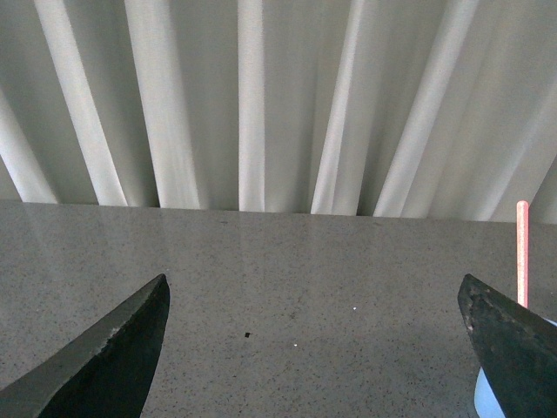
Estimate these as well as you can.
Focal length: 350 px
Operator: What's the range from the camera to point (34,29)?
[a] 28.5 centimetres
[b] 51.5 centimetres
Robot: b
Operator: Say the depth of point (540,32).
[a] 48.5 centimetres
[b] 24.1 centimetres
Robot: a
Operator: is the camera less than 20 centimetres away from point (432,403)
[a] No
[b] Yes
Robot: a
Operator: What's the distance to point (271,193) from the camera position?
[a] 63.0 centimetres
[b] 186.7 centimetres
[c] 108.4 centimetres
Robot: a
